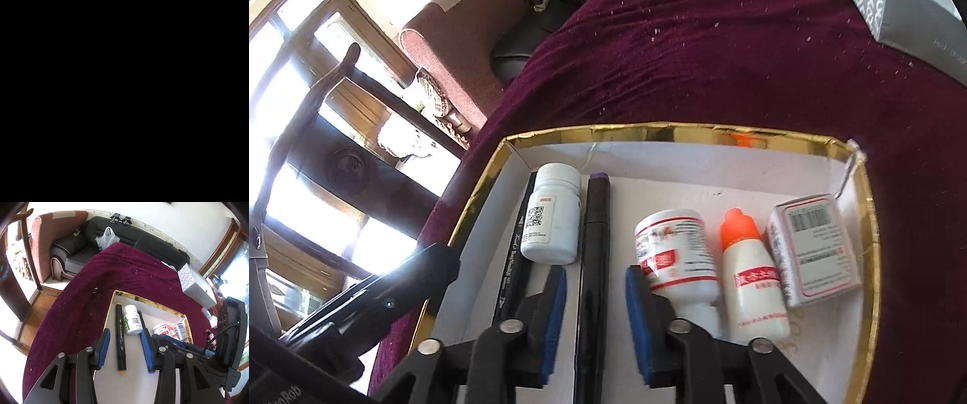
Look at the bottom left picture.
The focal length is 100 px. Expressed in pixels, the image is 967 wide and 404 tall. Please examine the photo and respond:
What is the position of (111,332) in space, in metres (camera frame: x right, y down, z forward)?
(-0.025, 0.049, 0.180)

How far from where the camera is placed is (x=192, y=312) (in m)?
0.375

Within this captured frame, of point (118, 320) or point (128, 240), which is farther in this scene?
point (128, 240)

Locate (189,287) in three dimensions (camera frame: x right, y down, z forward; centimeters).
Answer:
(32.9, -10.2, 39.5)

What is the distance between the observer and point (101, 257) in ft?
1.022

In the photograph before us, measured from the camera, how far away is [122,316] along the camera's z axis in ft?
0.641

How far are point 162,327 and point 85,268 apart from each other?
0.267 m

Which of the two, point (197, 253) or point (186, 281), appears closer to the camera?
point (186, 281)

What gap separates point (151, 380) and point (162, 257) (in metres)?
1.504

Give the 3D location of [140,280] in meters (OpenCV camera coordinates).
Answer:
(0.056, -0.097, 0.333)

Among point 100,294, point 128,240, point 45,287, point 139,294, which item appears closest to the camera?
point 100,294

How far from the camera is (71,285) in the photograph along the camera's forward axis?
20.2cm

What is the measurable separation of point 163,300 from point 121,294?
0.184 m

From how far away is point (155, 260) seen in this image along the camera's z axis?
555 mm

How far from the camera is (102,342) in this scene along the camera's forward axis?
89 mm

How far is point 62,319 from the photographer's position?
150 millimetres

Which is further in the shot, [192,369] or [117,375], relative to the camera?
[117,375]

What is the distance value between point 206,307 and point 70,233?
65.31 inches

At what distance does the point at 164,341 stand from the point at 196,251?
1.978 meters

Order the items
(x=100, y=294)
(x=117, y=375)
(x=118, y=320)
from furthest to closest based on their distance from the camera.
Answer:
(x=100, y=294), (x=118, y=320), (x=117, y=375)

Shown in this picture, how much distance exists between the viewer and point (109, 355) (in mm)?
152

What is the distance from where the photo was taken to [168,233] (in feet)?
3.593

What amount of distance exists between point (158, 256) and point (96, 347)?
1486 millimetres
